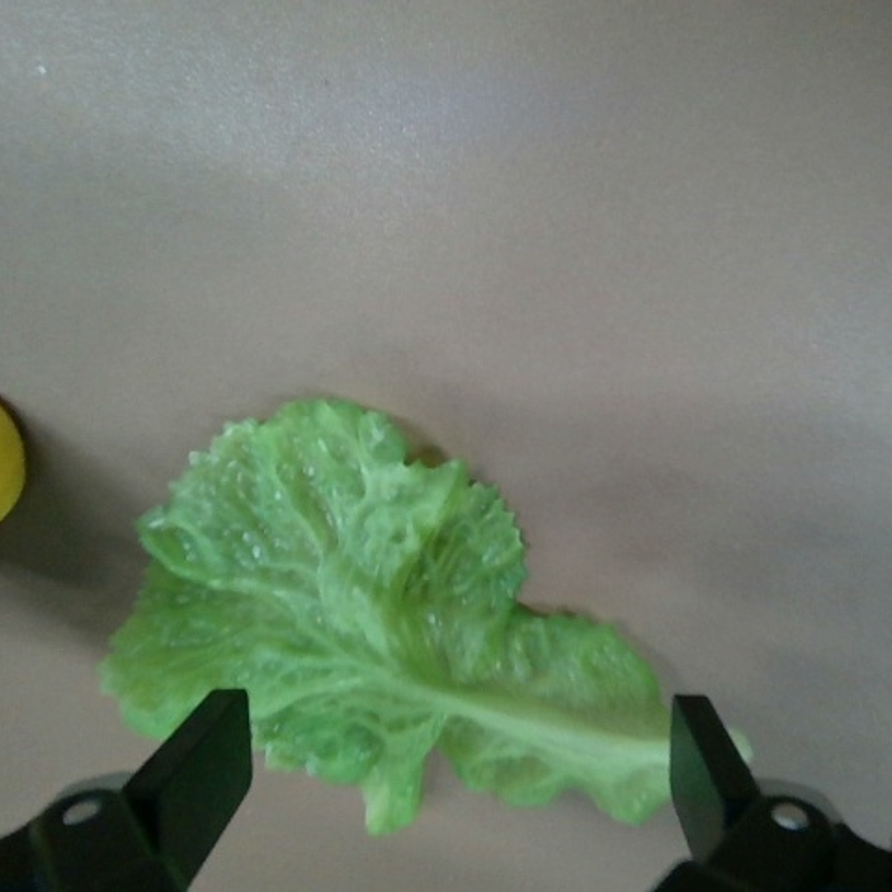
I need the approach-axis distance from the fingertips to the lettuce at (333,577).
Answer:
The approach-axis offset between the TCP and the lettuce at (333,577) is 0.032 metres.
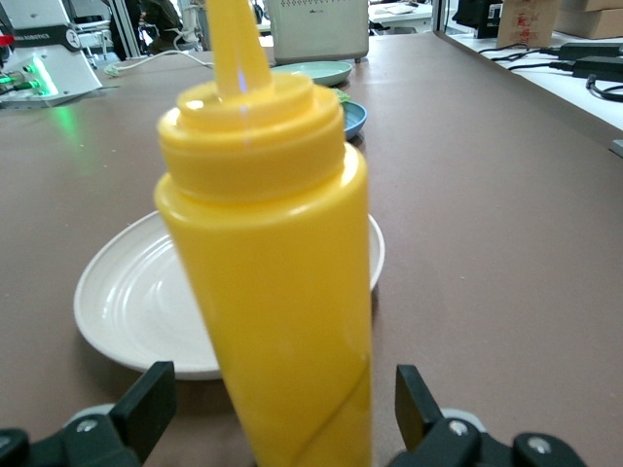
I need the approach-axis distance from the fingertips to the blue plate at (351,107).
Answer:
The approach-axis offset between the TCP and the blue plate at (351,107) is 0.389 metres.
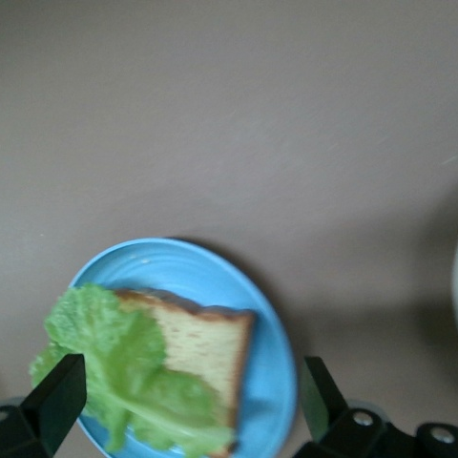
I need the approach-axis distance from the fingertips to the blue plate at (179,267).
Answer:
The approach-axis offset between the TCP and the blue plate at (179,267) is 0.122 metres.
